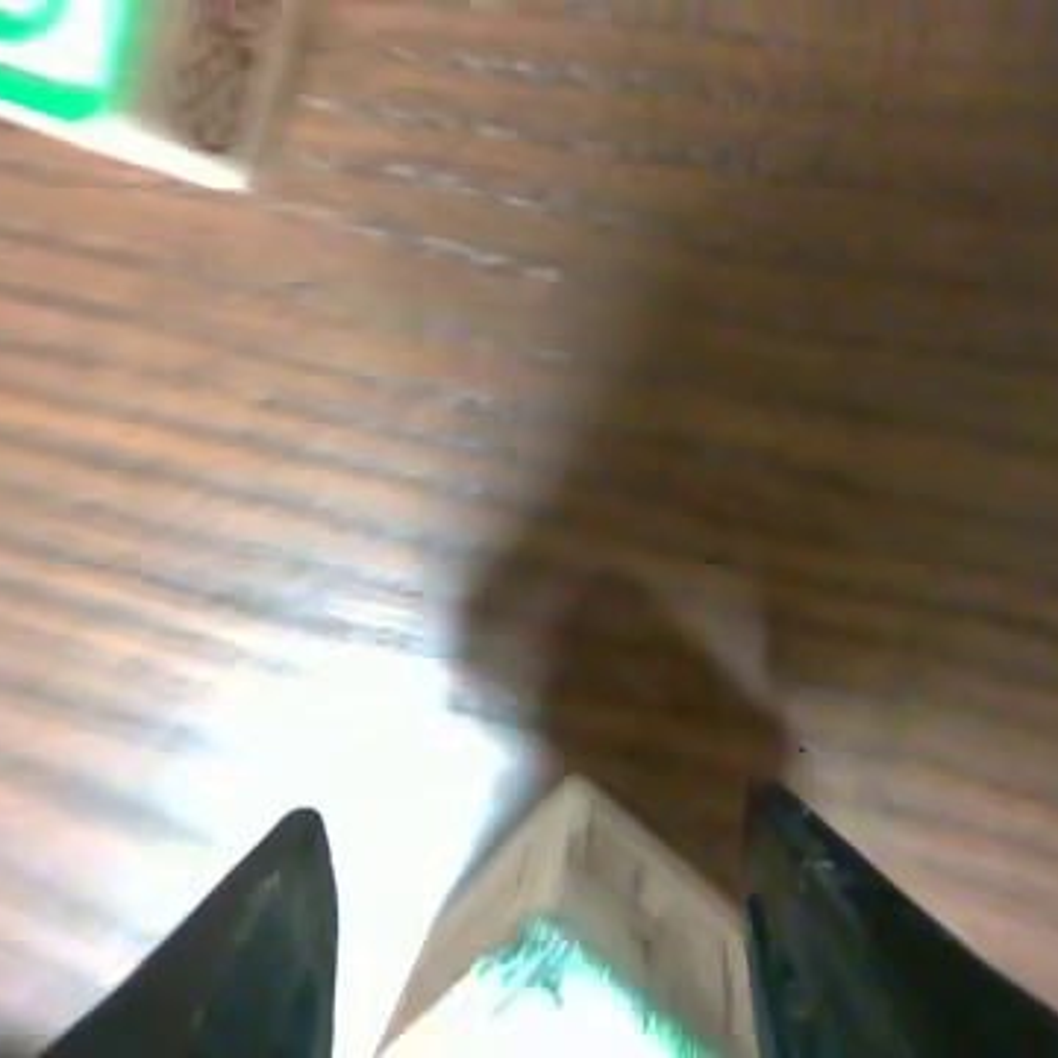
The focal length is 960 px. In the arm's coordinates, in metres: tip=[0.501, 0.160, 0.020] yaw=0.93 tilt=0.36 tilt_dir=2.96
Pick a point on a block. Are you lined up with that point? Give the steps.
Block: pixel (571, 938)
Spot straight below the gripper: (513, 857)
Offset right in the image ≈ 0.007 m
Offset up in the image ≈ -0.003 m
Image right, in the arm's axes = (cos(yaw), sin(yaw)) = (cos(0.93), sin(0.93)) = (0.598, 0.802)
Image up, in the arm's axes = (-sin(yaw), cos(yaw)) = (-0.802, 0.598)
Move = offset right · image right + offset up · image up = 0.007 · (0.598, 0.802) + (-0.003) · (-0.802, 0.598) = (0.007, 0.004) m
New position = tip + move = (0.501, 0.160) + (0.007, 0.004) = (0.508, 0.164) m
Distance to move = √(0.007² + 0.004²) = 0.008 m
Lined up (within 0.02 m)? 0.008 < 0.02, so yes
